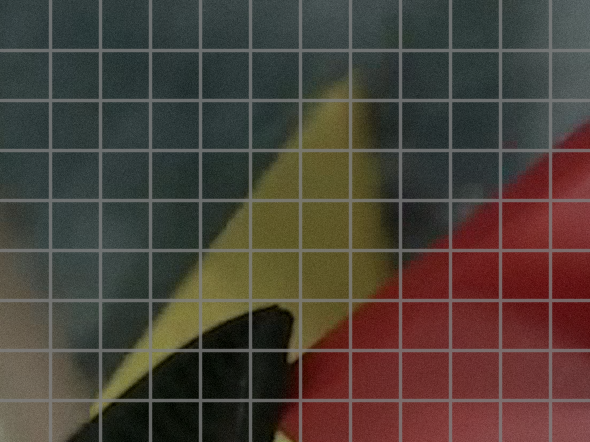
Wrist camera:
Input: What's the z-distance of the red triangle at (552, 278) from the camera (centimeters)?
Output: 10.7
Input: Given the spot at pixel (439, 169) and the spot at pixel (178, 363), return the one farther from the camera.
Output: spot at pixel (439, 169)
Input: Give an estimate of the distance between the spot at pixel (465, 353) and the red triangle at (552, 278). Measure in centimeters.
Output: 1.3
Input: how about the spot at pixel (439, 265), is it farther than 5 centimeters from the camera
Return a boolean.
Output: true
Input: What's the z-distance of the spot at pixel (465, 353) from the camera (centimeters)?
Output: 11.1
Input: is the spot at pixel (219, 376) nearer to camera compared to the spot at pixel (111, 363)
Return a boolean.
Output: true
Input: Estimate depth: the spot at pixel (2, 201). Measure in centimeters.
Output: 15.7
